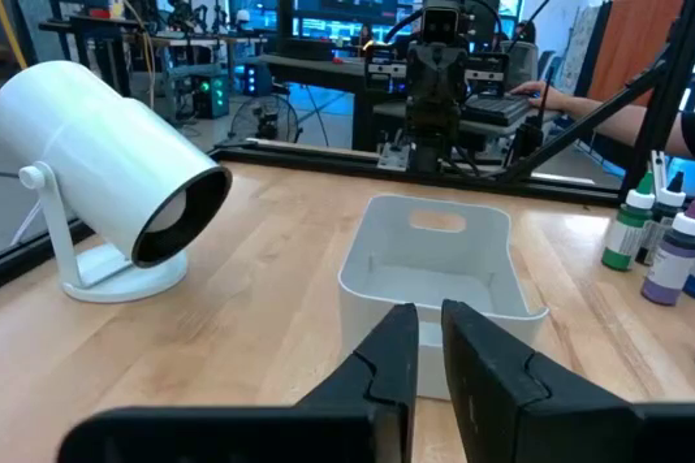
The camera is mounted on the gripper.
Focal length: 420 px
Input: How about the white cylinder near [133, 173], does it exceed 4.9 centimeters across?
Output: yes
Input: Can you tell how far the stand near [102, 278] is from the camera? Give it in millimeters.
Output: 372
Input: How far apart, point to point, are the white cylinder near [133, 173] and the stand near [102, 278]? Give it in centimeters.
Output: 12.0
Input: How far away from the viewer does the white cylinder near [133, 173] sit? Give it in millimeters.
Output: 315
